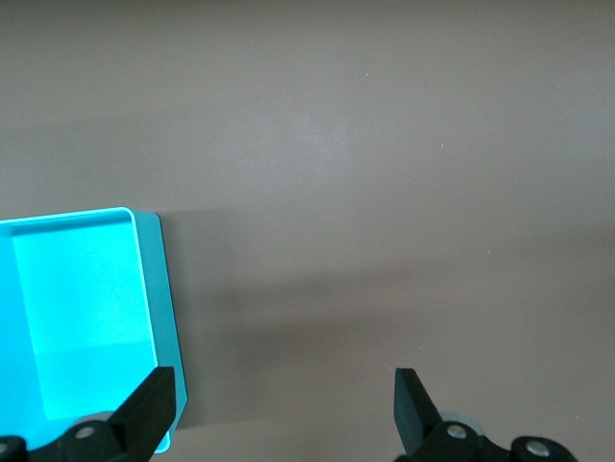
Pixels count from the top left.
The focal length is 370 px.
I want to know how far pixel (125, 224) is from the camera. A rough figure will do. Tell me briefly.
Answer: Maybe 54 centimeters.
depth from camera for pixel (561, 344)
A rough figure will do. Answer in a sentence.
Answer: It's roughly 58 centimeters from the lens.
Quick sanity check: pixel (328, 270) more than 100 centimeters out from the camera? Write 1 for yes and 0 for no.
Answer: 0
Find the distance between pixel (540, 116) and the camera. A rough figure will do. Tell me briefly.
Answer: Depth: 54 centimeters.
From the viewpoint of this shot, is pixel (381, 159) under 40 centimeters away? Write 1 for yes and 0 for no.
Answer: 0
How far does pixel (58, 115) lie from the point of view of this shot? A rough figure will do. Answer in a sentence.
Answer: Its depth is about 53 centimeters.
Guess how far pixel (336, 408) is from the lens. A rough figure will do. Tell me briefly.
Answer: Somewhere near 58 centimeters.
